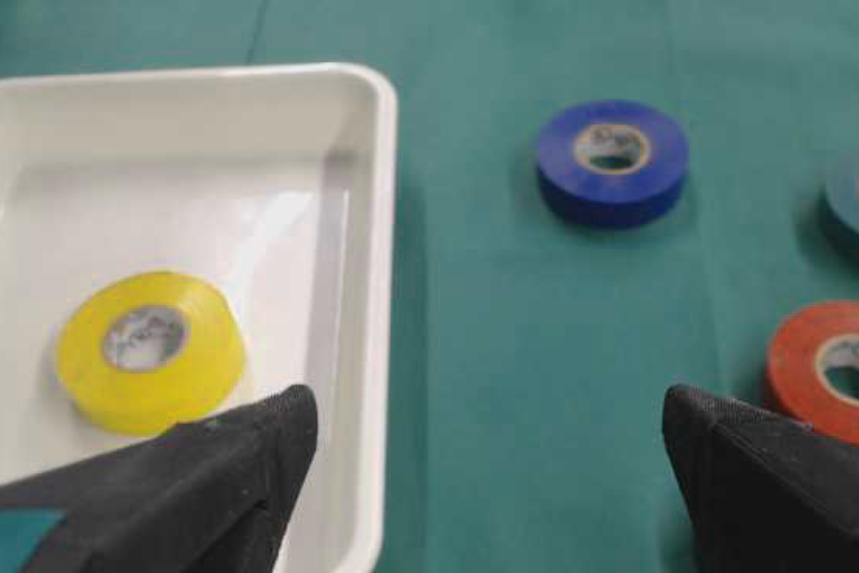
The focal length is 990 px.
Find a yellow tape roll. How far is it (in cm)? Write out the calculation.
Location: (150, 358)
Endpoints: (62, 384), (234, 322)
Size in pixels = √((234 - 62)² + (384 - 322)²) = 183 px
Actual size ≈ 7.3 cm
Depth = focal length × actual size / size in pixels = 990 × 7.3 / 183 = 39.5 cm
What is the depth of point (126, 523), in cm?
9.8
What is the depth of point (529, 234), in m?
0.479
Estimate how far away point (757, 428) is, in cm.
13.4
